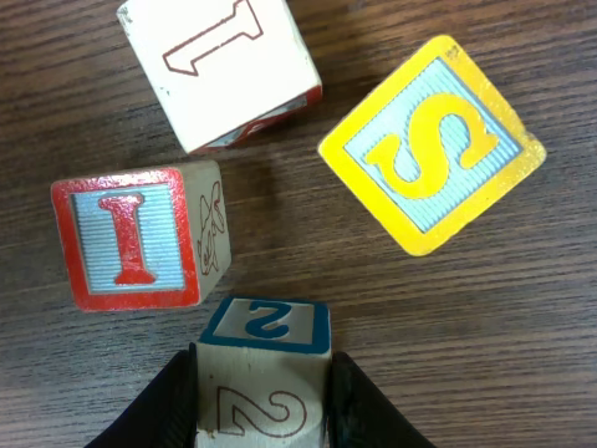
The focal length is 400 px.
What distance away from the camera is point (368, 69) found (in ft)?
0.328

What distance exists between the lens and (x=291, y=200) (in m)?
0.108

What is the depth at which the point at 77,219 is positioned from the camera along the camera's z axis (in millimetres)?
82

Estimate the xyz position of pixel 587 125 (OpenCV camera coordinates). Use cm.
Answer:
(6.8, -2.3, 10.0)

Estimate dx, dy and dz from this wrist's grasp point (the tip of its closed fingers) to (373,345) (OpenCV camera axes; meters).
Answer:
(0.029, -0.001, 0.021)

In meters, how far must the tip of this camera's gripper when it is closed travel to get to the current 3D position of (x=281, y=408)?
0.012

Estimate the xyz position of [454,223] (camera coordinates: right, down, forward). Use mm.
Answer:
(28, 0, 77)

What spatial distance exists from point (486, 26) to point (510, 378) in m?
0.091

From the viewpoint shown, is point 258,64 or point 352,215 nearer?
point 258,64

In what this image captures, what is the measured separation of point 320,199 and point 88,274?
2.32 inches

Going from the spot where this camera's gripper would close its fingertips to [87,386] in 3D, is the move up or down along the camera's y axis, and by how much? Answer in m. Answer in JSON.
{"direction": "down", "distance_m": 0.018}

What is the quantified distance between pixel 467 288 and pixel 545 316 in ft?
0.070

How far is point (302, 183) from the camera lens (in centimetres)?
10.7

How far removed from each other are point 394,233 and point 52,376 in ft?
0.393

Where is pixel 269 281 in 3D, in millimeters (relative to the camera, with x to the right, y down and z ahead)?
(-8, 16, 113)

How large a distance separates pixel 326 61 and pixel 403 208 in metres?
0.046

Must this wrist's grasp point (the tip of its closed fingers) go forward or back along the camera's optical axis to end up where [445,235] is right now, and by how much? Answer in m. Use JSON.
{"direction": "back", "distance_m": 0.017}

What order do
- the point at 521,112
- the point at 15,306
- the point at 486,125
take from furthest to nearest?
the point at 15,306 → the point at 521,112 → the point at 486,125

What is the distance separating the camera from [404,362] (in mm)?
116

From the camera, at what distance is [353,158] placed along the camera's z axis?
75 mm

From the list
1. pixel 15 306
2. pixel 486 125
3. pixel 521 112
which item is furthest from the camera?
pixel 15 306

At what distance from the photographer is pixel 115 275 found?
3.30 inches

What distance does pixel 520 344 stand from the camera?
0.370 feet

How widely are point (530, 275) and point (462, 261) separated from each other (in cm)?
1.7

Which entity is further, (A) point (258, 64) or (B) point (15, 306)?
(B) point (15, 306)

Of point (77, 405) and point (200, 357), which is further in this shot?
point (77, 405)

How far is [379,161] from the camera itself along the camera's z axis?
0.075 meters
